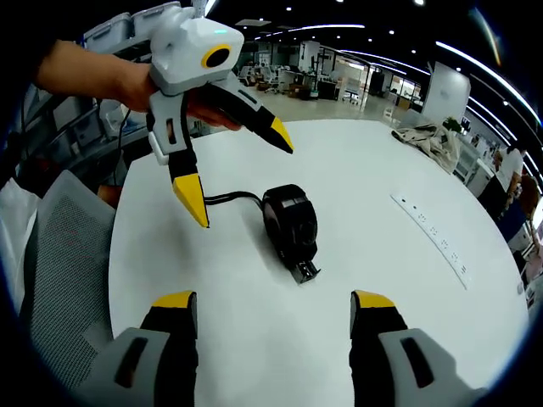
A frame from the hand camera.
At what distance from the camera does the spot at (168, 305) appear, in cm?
7.3
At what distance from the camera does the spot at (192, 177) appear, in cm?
13.8
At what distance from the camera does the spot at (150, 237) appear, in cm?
24.4
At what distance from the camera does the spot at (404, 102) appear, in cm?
382.3
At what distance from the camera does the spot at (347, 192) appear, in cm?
34.3
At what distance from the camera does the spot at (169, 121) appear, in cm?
12.4
